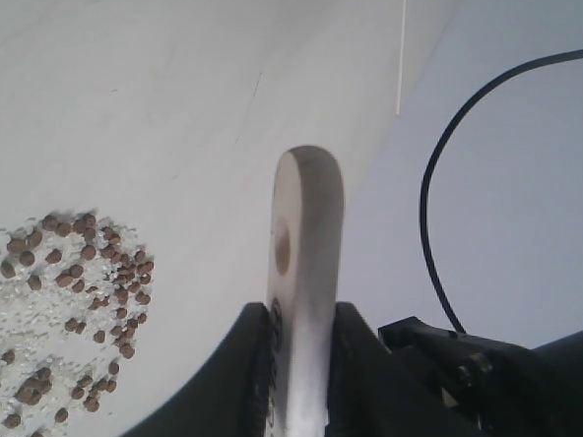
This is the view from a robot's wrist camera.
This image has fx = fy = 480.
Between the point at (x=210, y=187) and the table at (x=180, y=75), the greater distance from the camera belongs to the point at (x=210, y=187).
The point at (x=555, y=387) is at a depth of 5.2 inches.
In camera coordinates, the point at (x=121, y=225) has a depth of 12.0 inches.
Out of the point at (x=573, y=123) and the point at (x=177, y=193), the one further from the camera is the point at (x=573, y=123).
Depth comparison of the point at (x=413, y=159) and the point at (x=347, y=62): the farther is the point at (x=413, y=159).
